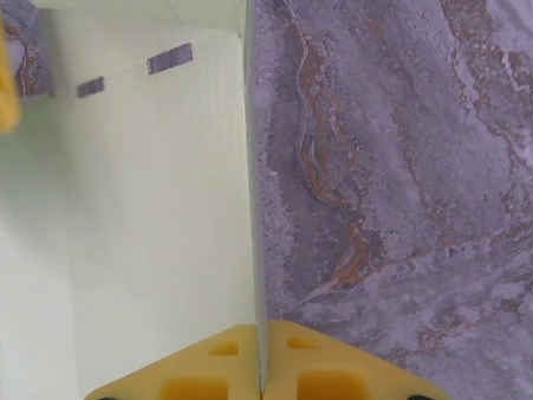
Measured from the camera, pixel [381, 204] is 0.230 metres away.
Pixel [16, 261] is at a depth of 0.187 metres.
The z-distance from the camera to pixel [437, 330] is 0.225 metres.
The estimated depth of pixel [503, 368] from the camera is 0.226 metres.
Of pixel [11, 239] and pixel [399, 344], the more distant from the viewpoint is pixel [399, 344].
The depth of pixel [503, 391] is 0.224 metres.
